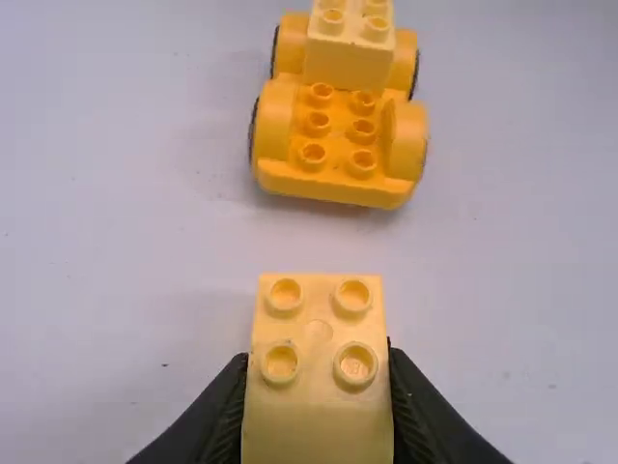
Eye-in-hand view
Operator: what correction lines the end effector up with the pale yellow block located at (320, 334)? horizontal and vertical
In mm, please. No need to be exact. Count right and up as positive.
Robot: 0, 11
